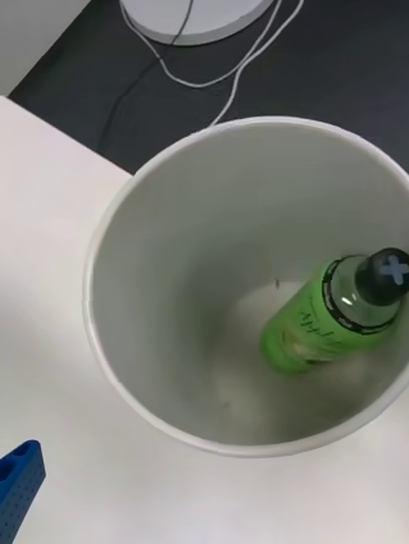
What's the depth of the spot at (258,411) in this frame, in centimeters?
~46.9cm.
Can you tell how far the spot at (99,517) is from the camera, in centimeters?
~47.4cm.
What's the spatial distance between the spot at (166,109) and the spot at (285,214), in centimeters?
~129.8cm.
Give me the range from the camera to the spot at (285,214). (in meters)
~0.411m.
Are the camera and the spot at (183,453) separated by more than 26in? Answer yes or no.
No.
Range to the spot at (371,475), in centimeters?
~43.1cm.
